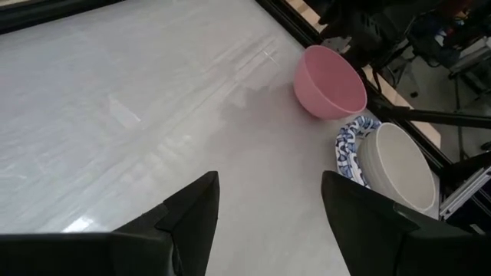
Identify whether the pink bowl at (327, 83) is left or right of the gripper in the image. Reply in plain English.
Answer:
To center on the pink bowl at (327, 83), the arm must translate right.
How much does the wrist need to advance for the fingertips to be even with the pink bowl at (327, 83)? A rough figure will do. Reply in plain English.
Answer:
The pink bowl at (327, 83) lies ahead of the gripper tips, along the gripper axis, by 41 cm.
